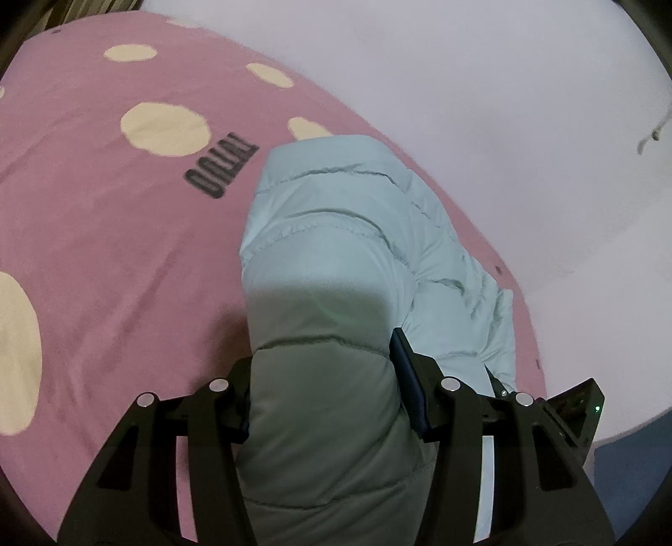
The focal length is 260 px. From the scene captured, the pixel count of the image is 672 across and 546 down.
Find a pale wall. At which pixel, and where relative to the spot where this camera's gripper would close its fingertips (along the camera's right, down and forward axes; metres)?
(483, 84), offset (0.365, -0.504, 0.310)

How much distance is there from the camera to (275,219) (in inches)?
5.40

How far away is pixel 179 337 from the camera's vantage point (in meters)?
0.13

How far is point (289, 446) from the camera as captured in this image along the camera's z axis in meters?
0.07

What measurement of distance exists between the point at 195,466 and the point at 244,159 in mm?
268

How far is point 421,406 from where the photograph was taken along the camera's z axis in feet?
0.25

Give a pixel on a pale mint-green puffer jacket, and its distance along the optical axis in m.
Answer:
(336,235), 0.123 m

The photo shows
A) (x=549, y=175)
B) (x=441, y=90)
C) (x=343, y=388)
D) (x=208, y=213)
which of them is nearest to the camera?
(x=343, y=388)

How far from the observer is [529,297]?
901mm

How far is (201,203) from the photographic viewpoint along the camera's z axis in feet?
0.61

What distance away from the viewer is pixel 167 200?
0.16 meters

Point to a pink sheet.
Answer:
[105, 252]

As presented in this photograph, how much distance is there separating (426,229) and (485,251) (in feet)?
2.09

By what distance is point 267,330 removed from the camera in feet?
0.33

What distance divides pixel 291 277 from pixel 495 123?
0.71m

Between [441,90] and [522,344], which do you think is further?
[522,344]

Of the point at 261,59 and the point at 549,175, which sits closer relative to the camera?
the point at 261,59

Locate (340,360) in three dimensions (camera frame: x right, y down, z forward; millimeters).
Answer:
(1, 32, 91)

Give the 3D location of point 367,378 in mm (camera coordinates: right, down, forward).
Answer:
(11, 39, 91)

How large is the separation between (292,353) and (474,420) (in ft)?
0.22
